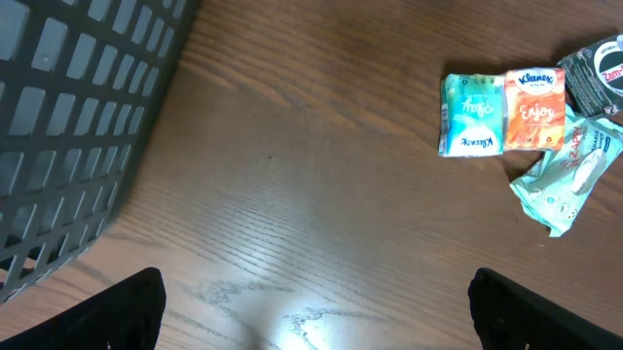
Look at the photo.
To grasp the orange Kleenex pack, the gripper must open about 5.2 cm.
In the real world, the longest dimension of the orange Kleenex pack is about 7.3 cm.
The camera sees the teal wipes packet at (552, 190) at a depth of 28.3 cm.
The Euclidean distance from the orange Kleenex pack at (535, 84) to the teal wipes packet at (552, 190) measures 9.7 cm.
